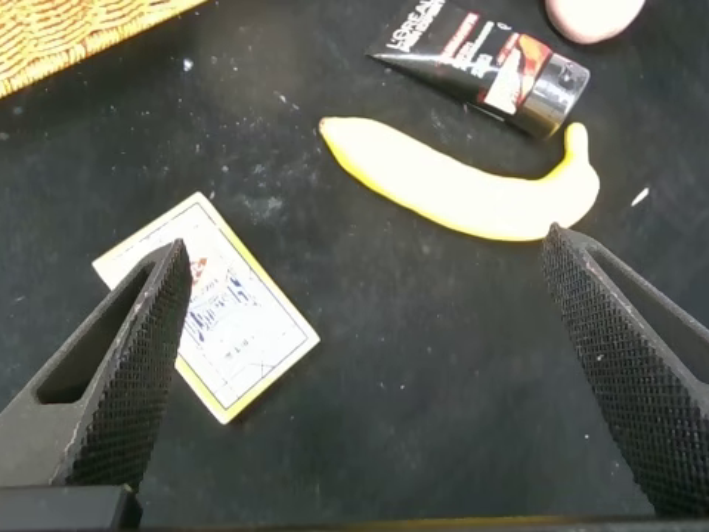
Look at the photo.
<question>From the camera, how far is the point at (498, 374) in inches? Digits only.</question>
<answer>11.0</answer>
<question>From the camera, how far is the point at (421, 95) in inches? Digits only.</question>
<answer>12.2</answer>
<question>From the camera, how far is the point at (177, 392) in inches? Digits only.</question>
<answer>8.8</answer>
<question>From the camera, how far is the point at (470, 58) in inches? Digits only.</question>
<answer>11.5</answer>
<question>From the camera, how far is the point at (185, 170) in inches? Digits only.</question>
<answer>9.8</answer>
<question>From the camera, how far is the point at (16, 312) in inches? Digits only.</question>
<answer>8.2</answer>
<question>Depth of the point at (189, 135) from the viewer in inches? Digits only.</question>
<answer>10.0</answer>
